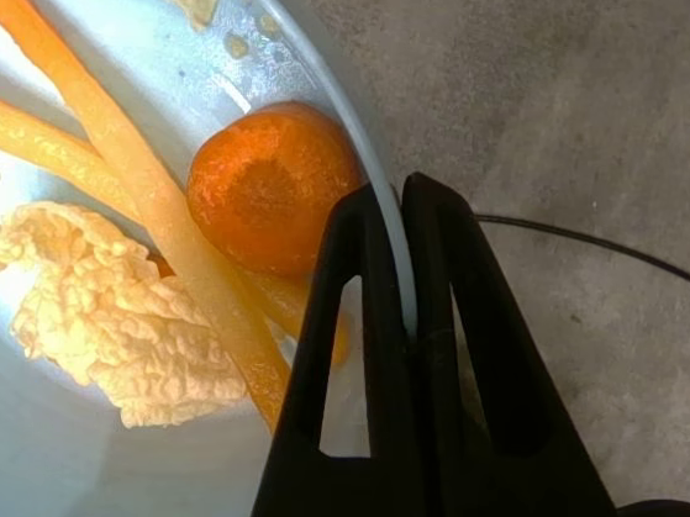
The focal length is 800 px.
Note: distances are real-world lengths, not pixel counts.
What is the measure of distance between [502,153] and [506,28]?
0.340ft

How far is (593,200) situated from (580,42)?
0.13 metres

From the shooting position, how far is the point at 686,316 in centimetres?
70.2

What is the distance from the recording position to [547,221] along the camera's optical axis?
0.69 meters

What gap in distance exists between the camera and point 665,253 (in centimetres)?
68.7

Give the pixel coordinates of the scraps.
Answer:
[136, 211]

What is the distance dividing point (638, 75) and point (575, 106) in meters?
0.06

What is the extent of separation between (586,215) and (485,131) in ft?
0.38

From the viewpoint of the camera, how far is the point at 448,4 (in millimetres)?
649

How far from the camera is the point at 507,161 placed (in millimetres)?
681

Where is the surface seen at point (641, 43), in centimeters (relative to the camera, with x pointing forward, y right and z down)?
(63.9, 23.9, -17.4)

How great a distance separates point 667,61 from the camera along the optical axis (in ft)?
2.10

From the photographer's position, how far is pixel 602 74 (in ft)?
2.13

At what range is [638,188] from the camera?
2.209 ft

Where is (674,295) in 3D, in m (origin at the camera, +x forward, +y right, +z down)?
(0.697, 0.287, 0.032)
